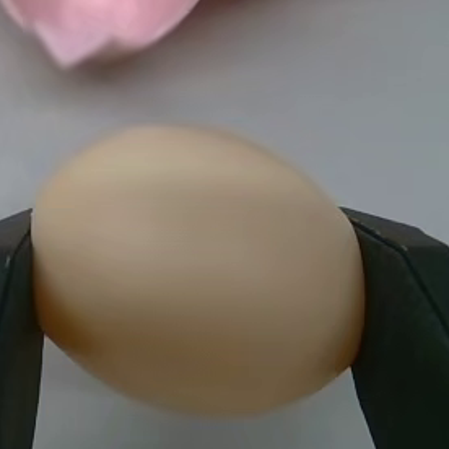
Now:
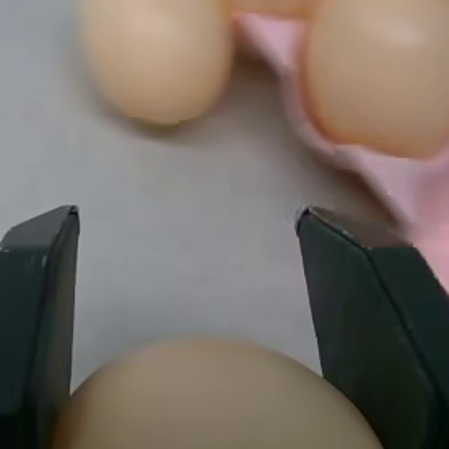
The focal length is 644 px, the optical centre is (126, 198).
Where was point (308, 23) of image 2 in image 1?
out of view
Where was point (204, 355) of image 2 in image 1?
moved
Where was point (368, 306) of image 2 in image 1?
on the gripper
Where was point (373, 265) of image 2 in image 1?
on the gripper
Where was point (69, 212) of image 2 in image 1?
on the gripper
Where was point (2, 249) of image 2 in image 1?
on the gripper
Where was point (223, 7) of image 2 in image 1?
out of view
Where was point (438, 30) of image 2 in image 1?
out of view
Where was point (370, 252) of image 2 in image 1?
on the gripper
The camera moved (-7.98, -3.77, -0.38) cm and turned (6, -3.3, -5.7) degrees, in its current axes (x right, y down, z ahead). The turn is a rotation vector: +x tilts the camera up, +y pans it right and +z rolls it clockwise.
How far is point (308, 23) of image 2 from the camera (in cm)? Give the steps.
Same point in image 1: out of view, so can't triangulate
Depth ≈ 16.2 cm
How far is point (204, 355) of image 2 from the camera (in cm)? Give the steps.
Same point in image 1: it moved, so can't triangulate
Depth ≈ 7.5 cm
